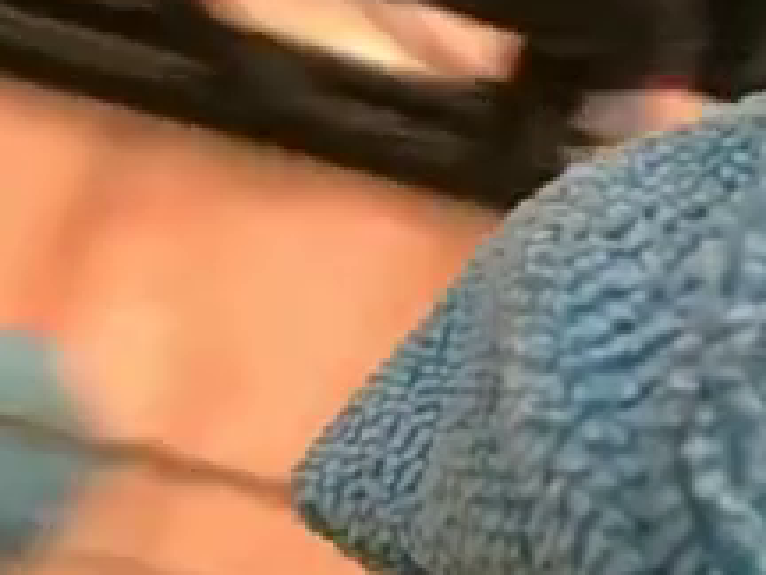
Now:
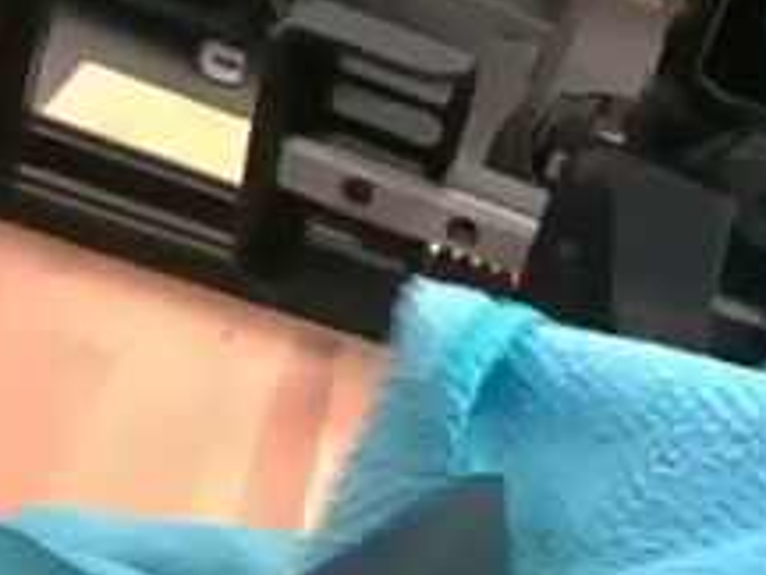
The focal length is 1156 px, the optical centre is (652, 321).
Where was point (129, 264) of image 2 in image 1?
out of view
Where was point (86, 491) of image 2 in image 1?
out of view
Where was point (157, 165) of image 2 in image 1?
out of view
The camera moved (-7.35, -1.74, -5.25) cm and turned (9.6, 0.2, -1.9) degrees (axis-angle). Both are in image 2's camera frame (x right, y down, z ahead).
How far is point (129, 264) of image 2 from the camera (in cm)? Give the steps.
In image 1: out of view, so can't triangulate
Depth ≈ 54.6 cm
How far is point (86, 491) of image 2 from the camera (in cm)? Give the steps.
In image 1: out of view, so can't triangulate
Depth ≈ 42.9 cm
